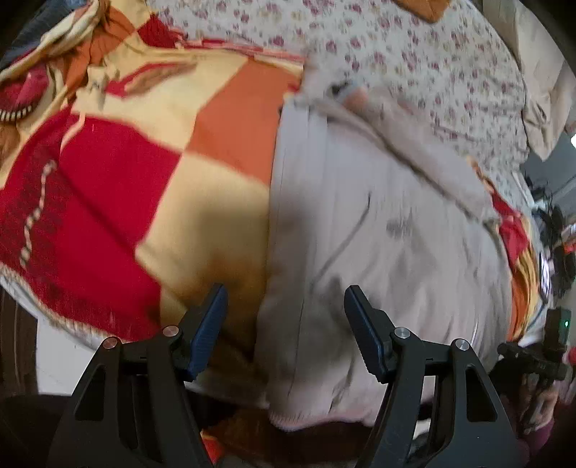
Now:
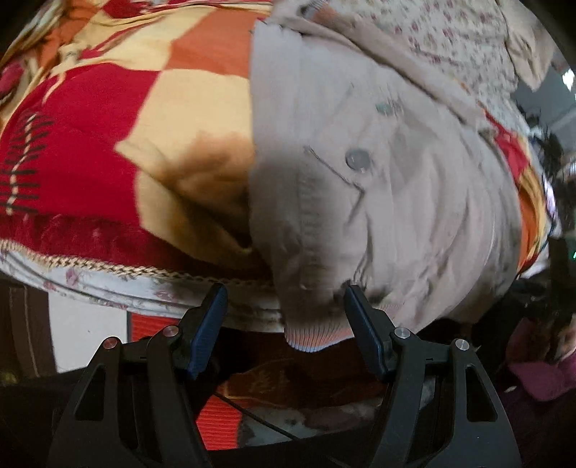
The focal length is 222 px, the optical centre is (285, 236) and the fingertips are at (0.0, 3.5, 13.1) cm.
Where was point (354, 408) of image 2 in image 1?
[336, 463]
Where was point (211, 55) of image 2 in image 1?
[235, 140]
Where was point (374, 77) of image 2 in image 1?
[391, 186]
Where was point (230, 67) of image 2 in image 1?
[251, 164]
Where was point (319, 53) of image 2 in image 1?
[343, 153]
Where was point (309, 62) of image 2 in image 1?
[332, 165]
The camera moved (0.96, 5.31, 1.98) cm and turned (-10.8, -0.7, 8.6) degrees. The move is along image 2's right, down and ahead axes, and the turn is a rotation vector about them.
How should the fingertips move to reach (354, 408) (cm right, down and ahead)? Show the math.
Same point in image 1: (336, 463)
Lens distortion: too large to triangulate
Estimated depth: about 22.4 cm
Right of the camera: about 9.4 cm
Down from the camera: about 23.4 cm
From the fingertips = (right, down, depth) - fingertips = (9.4, 23.4, 22.4) - (0.0, 3.5, 13.1) = (9.4, 19.9, 9.3) cm
Between the fingers? no
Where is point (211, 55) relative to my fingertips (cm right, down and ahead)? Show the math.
Same point in image 1: (235, 140)
Lens distortion: too large to triangulate
Estimated depth: about 13.7 cm
Right of the camera: about -6.4 cm
Down from the camera: about -15.7 cm
From the fingertips = (right, down, depth) - fingertips = (-6.4, -15.7, 13.7) - (0.0, 3.5, 13.1) = (-6.4, -19.2, 0.6) cm
Between the fingers? no
